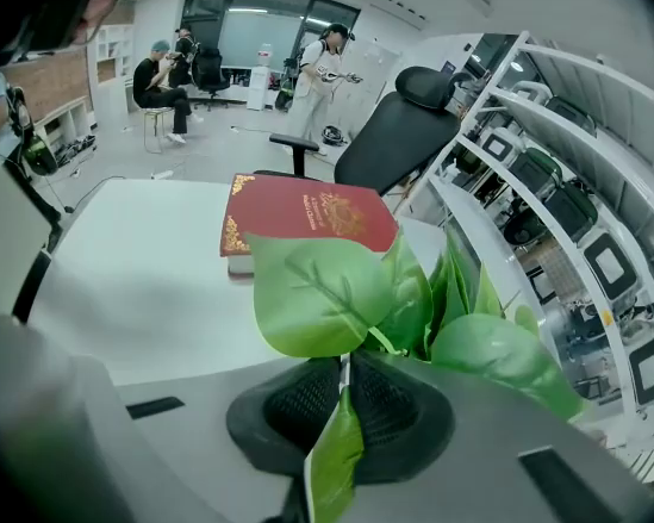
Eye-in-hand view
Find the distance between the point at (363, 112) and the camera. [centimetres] ~302.8 cm
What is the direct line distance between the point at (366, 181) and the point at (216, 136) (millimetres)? ~2960 mm
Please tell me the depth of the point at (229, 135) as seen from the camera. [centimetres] ~235.0 cm
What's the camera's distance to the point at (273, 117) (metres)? ~3.238 m
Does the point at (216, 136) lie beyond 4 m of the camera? No
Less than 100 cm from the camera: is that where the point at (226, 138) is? No
